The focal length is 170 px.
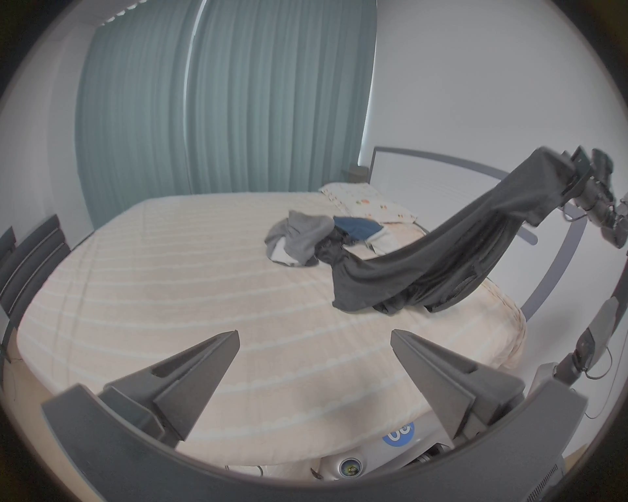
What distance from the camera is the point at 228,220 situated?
78.5 centimetres

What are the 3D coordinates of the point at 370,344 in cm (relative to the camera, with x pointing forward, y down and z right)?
(32.6, 20.4, 12.3)

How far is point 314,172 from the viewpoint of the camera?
5.345 ft

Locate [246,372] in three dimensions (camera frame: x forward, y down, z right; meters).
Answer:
(0.256, 0.222, -0.123)

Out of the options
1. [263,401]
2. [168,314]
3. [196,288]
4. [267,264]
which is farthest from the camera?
[267,264]

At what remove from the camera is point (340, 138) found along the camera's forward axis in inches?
58.82

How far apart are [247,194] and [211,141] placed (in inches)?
26.98

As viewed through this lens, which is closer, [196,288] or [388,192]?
[196,288]

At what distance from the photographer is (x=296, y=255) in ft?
1.648

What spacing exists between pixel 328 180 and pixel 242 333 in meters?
1.719

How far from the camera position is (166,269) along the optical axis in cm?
43.8

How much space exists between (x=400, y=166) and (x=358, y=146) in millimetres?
754

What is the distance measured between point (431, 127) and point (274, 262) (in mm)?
1125

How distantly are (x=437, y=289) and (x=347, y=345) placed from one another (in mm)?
242

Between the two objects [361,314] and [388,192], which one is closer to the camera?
[361,314]

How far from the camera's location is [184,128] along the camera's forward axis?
1065mm

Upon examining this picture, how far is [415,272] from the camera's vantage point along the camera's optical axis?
326 millimetres

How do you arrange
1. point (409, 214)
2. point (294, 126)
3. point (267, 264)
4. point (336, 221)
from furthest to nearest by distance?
point (294, 126) → point (409, 214) → point (336, 221) → point (267, 264)

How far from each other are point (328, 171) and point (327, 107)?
2.102 ft

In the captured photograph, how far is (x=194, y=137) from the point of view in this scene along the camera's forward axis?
45.03 inches

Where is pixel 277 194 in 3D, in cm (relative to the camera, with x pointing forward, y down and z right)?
(126.2, -43.9, -28.0)

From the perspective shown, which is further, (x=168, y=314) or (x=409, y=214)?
(x=409, y=214)

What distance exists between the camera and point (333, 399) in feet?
0.761
